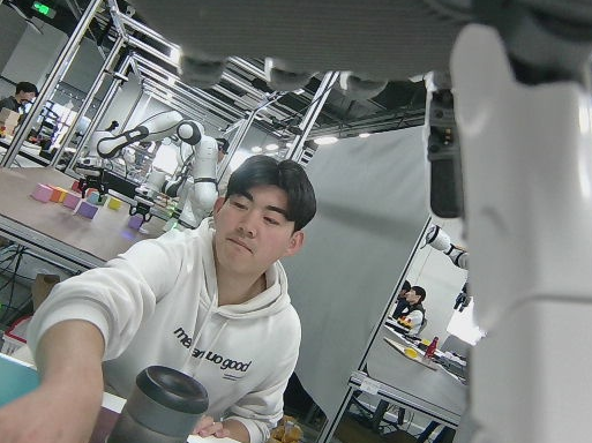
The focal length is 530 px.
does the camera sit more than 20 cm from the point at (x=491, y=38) no
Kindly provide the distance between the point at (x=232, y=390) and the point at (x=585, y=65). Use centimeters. 122.7 cm
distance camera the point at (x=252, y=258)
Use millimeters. 1164 mm
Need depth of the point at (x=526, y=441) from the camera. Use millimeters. 80 mm
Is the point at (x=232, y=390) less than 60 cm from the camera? no
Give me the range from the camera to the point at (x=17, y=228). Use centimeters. 185.9 cm
